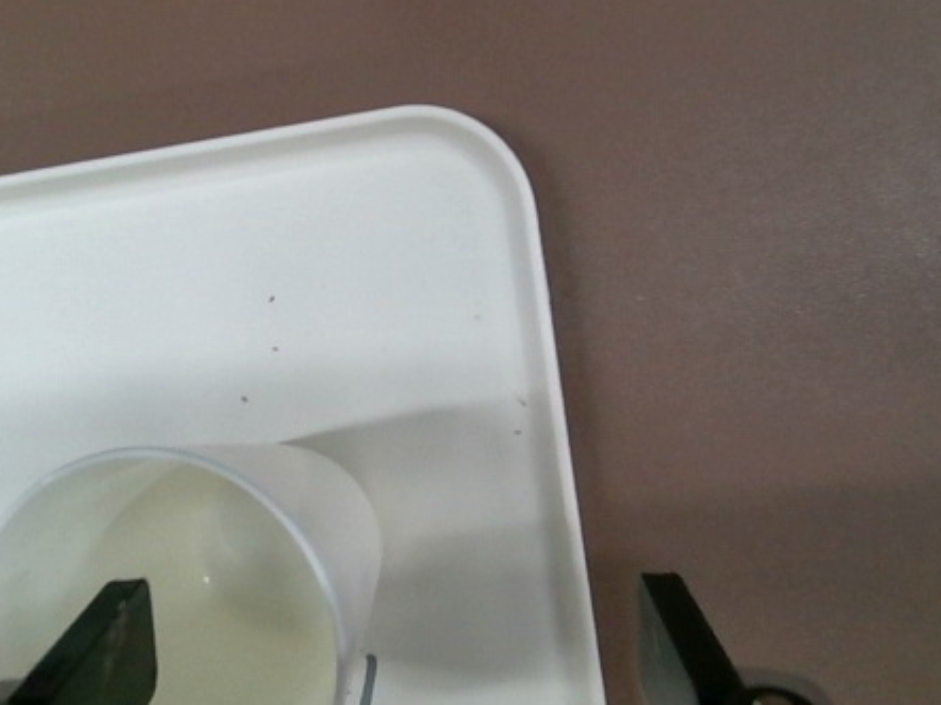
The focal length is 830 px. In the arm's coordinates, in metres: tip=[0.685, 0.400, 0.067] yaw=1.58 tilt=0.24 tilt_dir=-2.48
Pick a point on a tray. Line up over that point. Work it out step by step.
Tray: at (324, 286)
Where the gripper would land: (443, 523)
Error right in the image ≈ -0.033 m
Error up in the image ≈ 0.066 m
Image right, in the arm's axes = (cos(yaw), sin(yaw)) = (cos(1.58), sin(1.58)) = (-0.009, 1.000)
Image up, in the arm's axes = (-sin(yaw), cos(yaw)) = (-1.000, -0.009)
Move = error right × image right + error up × image up = -0.033 × (-0.009, 1.000) + 0.066 × (-1.000, -0.009) = (-0.066, -0.034) m
Target = tip + move = (0.685, 0.400) + (-0.066, -0.034) = (0.619, 0.366) m
Distance to move = √((-0.066)² + (-0.034)²) = 0.074 m
Lined up before the move (within 0.02 m)? 0.074 ≥ 0.02, so no
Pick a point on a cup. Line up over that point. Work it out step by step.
Cup: at (254, 542)
Where the gripper would land: (443, 523)
Error right in the image ≈ -0.053 m
Error up in the image ≈ -0.006 m
Image right, in the arm's axes = (cos(yaw), sin(yaw)) = (cos(1.58), sin(1.58)) = (-0.009, 1.000)
Image up, in the arm's axes = (-sin(yaw), cos(yaw)) = (-1.000, -0.009)
Move = error right × image right + error up × image up = -0.053 × (-0.009, 1.000) + (-0.006) × (-1.000, -0.009) = (0.006, -0.053) m
Target = tip + move = (0.685, 0.400) + (0.006, -0.053) = (0.691, 0.347) m
Distance to move = √(0.006² + (-0.053)²) = 0.053 m
Lined up before the move (within 0.02 m)? 0.053 ≥ 0.02, so no
